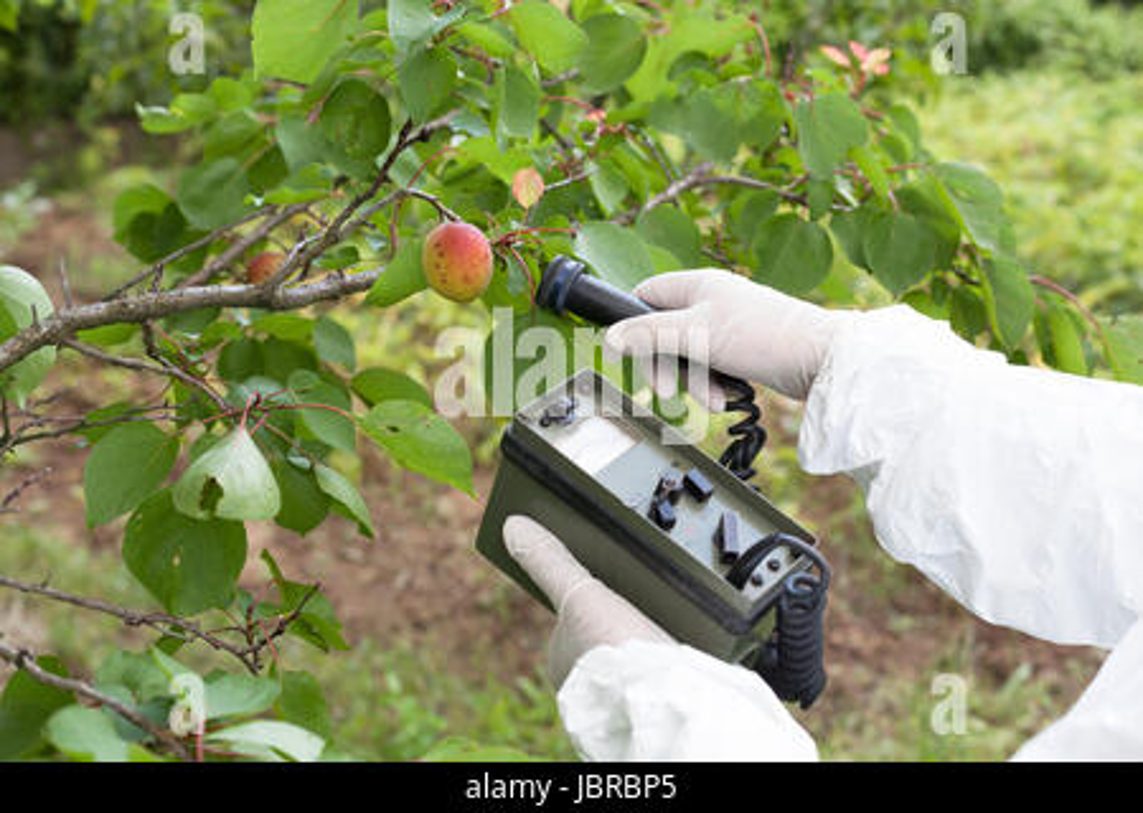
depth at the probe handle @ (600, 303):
97.0 centimetres
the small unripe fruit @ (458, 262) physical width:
4.5 centimetres
